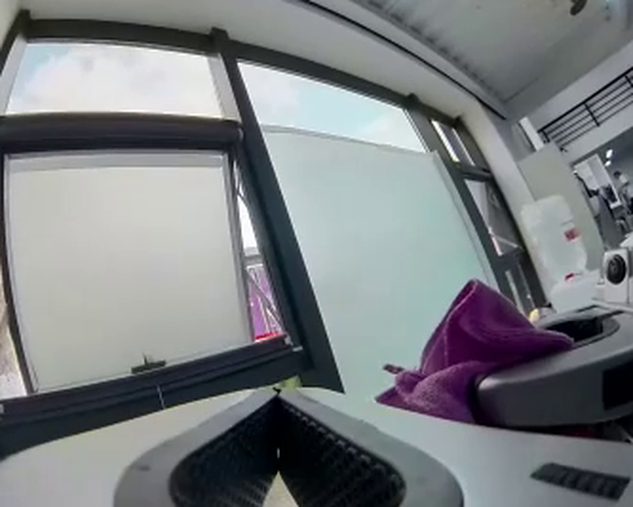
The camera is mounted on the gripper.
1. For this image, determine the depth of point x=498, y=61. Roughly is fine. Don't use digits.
Two hundred forty-three centimetres
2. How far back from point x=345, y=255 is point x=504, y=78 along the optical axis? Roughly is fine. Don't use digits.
One hundred fifty-five centimetres
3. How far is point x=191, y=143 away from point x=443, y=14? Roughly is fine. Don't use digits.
Two hundred nineteen centimetres
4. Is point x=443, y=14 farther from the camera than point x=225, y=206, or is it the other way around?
Point x=443, y=14
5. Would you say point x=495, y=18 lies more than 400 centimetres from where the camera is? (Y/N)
N
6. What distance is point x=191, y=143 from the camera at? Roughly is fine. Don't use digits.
Eighty-seven centimetres
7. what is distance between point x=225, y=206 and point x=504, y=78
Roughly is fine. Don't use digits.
Three hundred fifty-four centimetres
